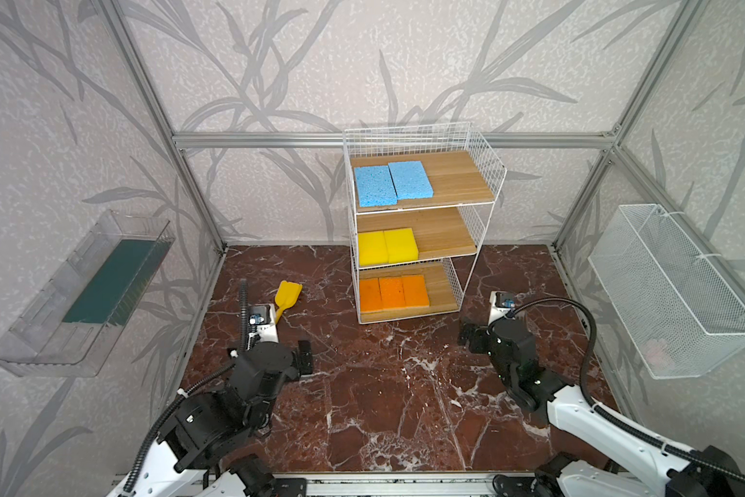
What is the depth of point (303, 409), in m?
0.88
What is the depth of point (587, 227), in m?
1.14
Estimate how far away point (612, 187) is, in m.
1.02
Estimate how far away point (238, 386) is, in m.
0.47
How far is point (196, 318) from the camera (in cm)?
110.3
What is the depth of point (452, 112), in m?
0.94
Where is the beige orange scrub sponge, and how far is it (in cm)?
(375, 293), 106.8 cm
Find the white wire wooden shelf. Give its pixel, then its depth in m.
(422, 197), 0.744 m
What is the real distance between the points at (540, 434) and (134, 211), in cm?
110.2
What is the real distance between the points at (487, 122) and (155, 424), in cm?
97.8
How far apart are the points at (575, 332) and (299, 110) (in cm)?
97.8
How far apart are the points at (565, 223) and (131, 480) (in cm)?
128.8
